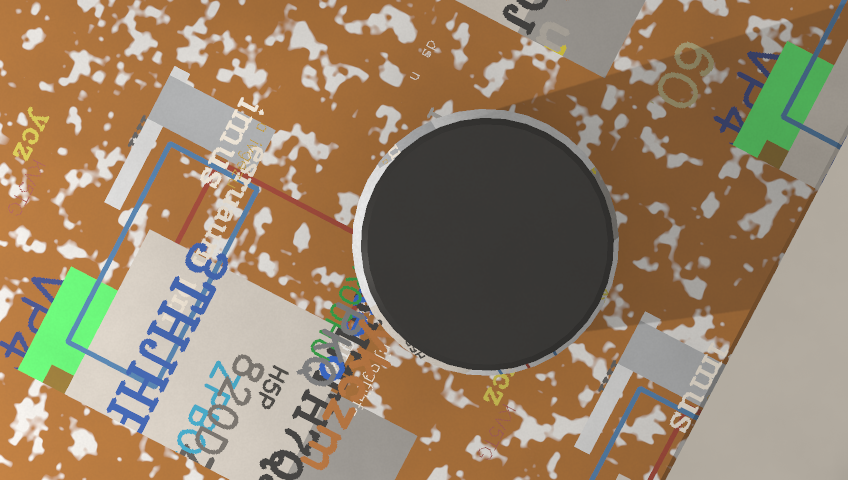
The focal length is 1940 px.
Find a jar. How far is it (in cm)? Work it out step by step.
Position in the image: (485, 242)
Opposite edges: (426, 123), (544, 360)
Span in pixels = √((544 − 426)² + (360 − 123)²) = 265 px
Physical span ≈ 8.2 cm
Distance from the camera = focal length × physical span ÷ span in pixels = 1940 × 8.2 ÷ 265 = 60.0 cm
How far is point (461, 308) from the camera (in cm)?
58.2
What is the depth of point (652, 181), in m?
0.710
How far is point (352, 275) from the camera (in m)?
0.711
